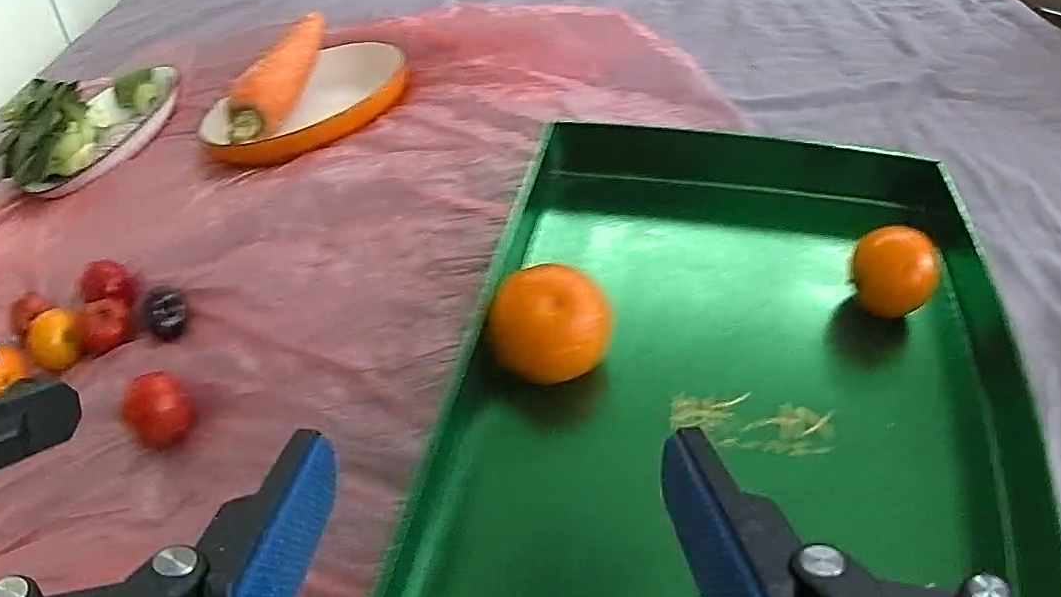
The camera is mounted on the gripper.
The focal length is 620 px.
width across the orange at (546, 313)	4.5cm.
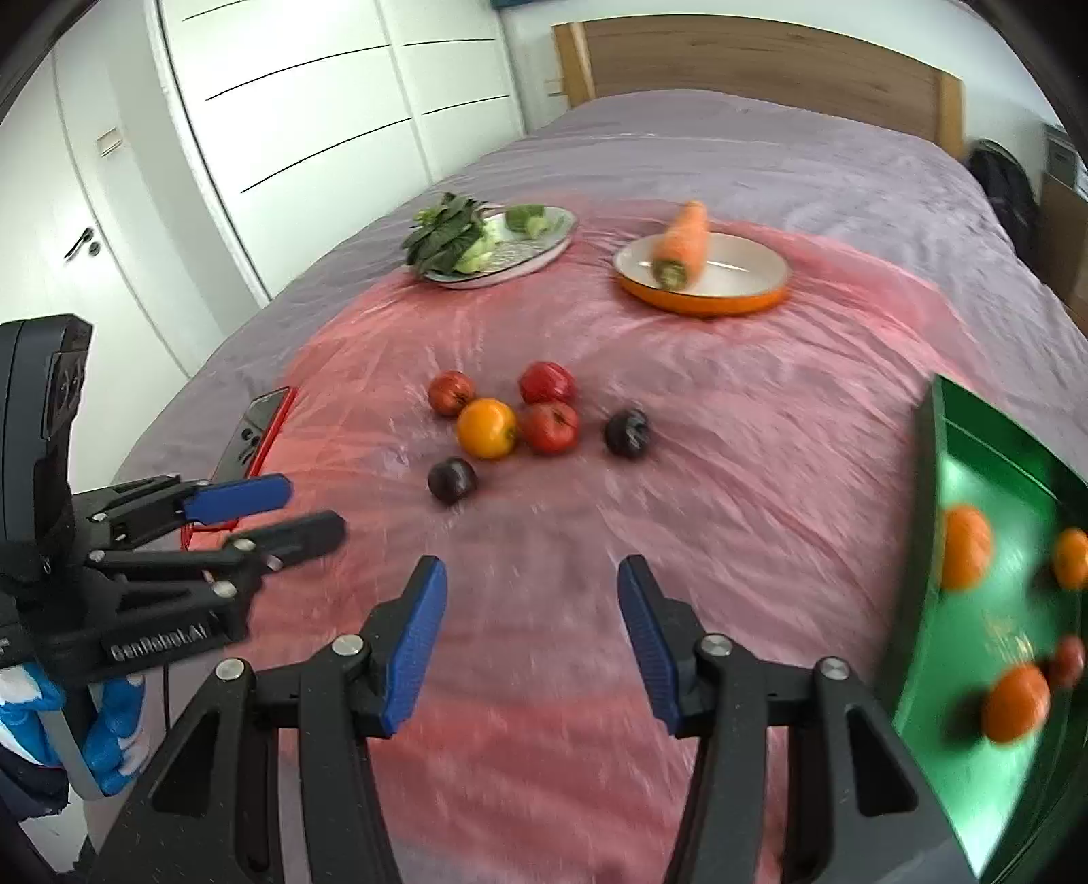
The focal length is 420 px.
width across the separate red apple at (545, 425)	3.5cm.
